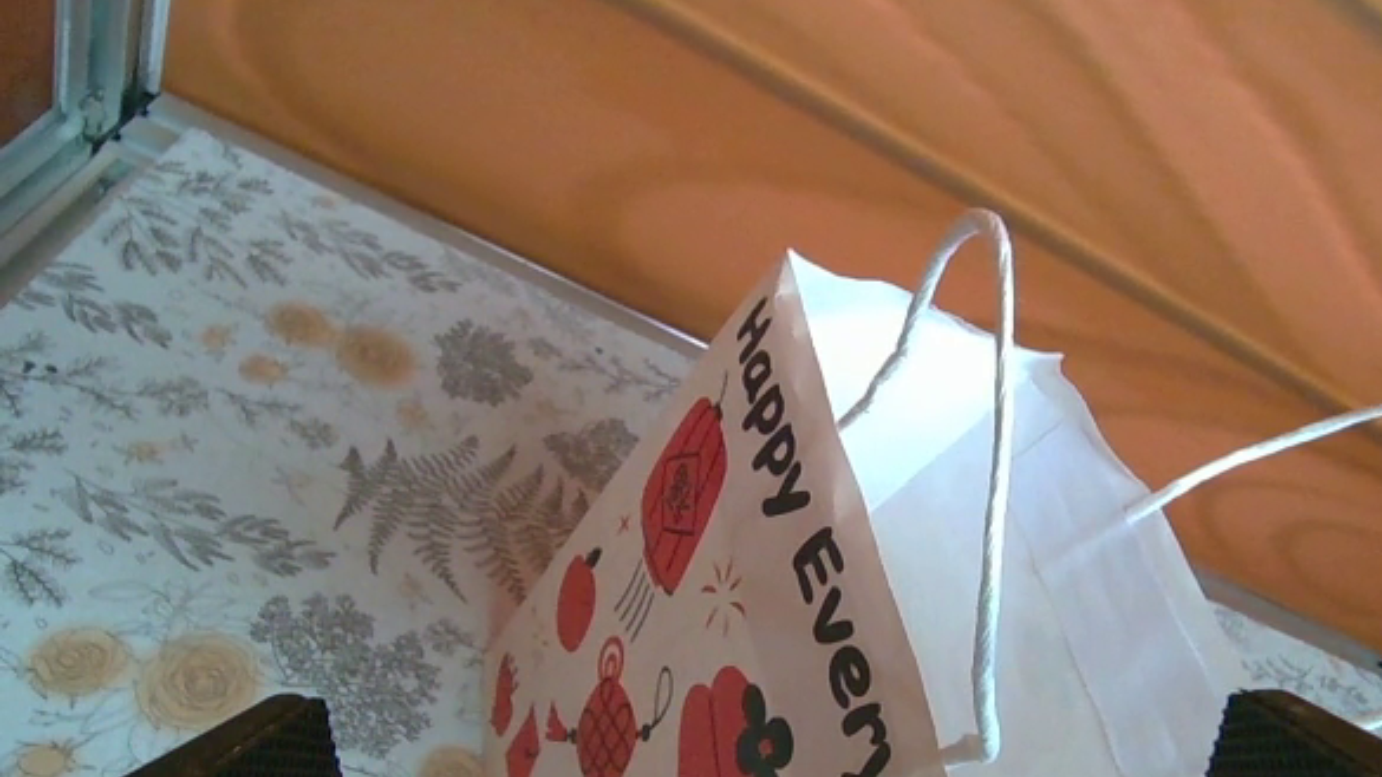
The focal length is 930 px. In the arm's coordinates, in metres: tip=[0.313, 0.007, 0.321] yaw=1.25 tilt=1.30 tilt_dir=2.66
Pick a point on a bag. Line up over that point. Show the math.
Bag: pixel (733, 695)
Going straight down, the gripper lands: below the picture
Gap right in the picture ~ 0.054 m
Gap up in the picture ~ 0.074 m
Picture right, in the arm's axes = (cos(yaw), sin(yaw)) = (cos(1.25), sin(1.25)) = (0.315, 0.949)
Picture up, in the arm's axes = (-sin(yaw), cos(yaw)) = (-0.949, 0.315)
Move = gap right * picture right + gap up * picture up = 0.054 * (0.315, 0.949) + 0.074 * (-0.949, 0.315) = (-0.053, 0.075) m
New position = tip + move = (0.313, 0.007) + (-0.053, 0.075) = (0.260, 0.082) m
Length of the move = sqrt((-0.053)**2 + 0.075**2) = 0.092 m
Lined up to begin with (within 0.02 m)? 0.092 >= 0.02, so no
